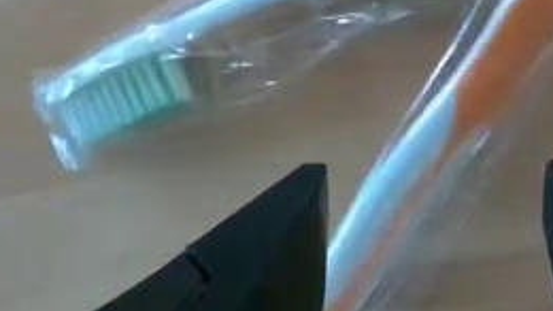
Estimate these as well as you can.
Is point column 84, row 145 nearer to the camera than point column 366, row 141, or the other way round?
Looking at point column 366, row 141 and point column 84, row 145, what sits nearer the lens is point column 366, row 141.
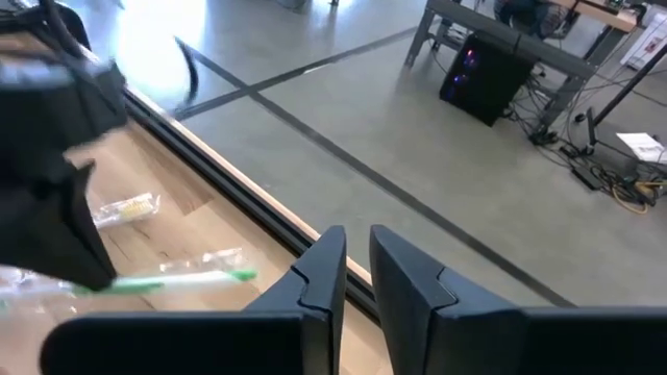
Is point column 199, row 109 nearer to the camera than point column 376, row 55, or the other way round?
Looking at point column 376, row 55 and point column 199, row 109, what sits nearer the lens is point column 199, row 109.
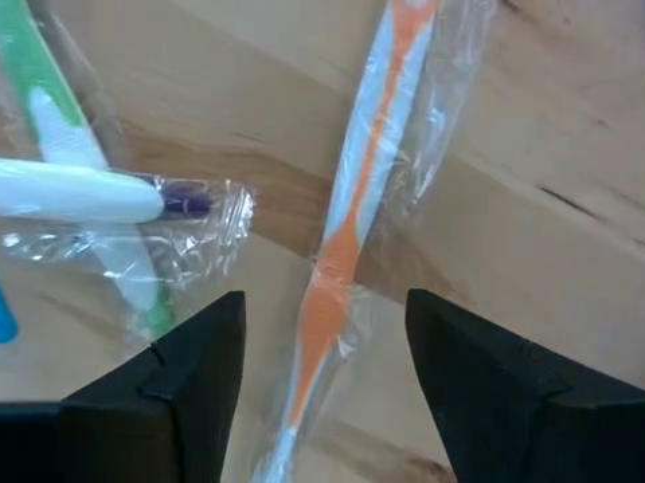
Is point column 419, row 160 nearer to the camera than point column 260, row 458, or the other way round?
Looking at point column 260, row 458 and point column 419, row 160, what sits nearer the lens is point column 419, row 160.
